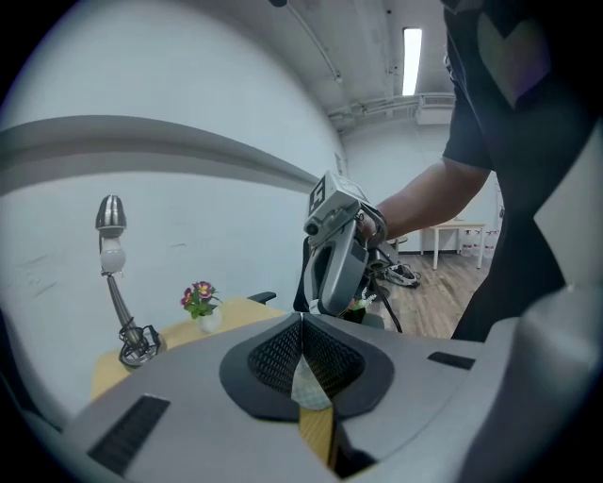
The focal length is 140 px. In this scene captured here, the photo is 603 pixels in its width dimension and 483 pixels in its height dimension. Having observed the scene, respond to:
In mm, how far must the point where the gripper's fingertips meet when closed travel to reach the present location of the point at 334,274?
38

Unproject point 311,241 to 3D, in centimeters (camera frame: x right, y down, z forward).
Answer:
(1.7, 0.0, 21.6)

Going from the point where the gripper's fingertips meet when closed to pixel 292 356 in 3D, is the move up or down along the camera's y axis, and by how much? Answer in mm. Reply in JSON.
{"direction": "down", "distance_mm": 27}

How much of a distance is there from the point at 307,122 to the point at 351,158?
1.985 metres

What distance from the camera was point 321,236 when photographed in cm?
20.0

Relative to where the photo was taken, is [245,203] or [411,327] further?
[411,327]

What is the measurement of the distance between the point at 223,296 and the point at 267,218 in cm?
62.8

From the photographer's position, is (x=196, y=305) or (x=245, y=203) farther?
(x=245, y=203)

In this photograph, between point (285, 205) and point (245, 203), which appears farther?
point (285, 205)

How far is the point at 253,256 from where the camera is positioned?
94.0 cm

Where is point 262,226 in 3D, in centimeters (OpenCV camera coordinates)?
(-27.8, -11.2, 102.2)

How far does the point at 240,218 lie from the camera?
2.811ft

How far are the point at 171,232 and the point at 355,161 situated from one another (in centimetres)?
364.1

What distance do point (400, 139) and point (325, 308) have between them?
13.153 feet

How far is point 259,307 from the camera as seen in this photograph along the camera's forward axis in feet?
1.603

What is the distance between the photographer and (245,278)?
86.6 cm

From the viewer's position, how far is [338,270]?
12.8 centimetres

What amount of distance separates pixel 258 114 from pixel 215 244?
3.040 feet

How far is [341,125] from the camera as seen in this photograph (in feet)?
8.836

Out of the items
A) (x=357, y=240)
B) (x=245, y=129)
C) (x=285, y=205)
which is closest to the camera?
(x=357, y=240)

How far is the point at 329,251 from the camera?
180mm

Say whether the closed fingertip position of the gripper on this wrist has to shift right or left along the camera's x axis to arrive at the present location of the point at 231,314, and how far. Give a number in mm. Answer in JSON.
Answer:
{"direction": "left", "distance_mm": 253}

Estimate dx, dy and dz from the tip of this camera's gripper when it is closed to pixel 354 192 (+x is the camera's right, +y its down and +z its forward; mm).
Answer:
(65, -120, 69)

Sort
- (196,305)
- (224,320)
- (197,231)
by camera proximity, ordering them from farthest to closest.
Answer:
(197,231), (224,320), (196,305)

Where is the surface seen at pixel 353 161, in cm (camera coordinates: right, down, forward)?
(127.6, -192.0, 301.8)

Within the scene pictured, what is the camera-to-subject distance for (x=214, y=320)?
355mm

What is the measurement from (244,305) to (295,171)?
48.30 inches
